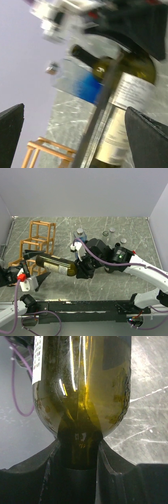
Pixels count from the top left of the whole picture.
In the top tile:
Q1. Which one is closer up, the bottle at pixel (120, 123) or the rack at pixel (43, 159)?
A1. The bottle

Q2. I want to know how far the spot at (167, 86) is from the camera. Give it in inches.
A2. 20.1in

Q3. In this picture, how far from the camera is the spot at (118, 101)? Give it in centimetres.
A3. 23.2cm

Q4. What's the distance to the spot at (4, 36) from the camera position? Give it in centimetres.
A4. 76.1cm

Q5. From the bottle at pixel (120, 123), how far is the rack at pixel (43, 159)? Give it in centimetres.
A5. 66.5cm

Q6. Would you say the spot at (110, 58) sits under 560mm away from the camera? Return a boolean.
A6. True

